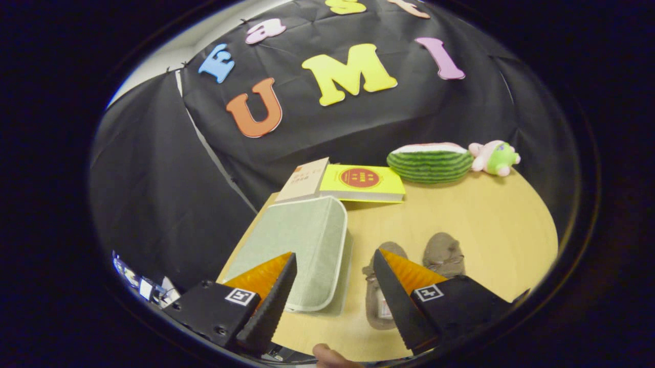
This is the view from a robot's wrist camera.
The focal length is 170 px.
<question>How far away does the cream book at 304,182 sit from the point where this was shot? [millimetres] Leave out the unit.</question>
<answer>579</answer>
<question>Estimate depth: the point at 321,241. [millimetres] Leave out the unit.</question>
<answer>243</answer>
<question>Is it the point at 335,250 or the yellow book at 363,183 that's farther from the camera?</question>
<answer>yellow book at 363,183</answer>
<question>How far does the camera sit from the point at 238,102? [millimetres] Leave out the unit.</question>
<answer>649</answer>
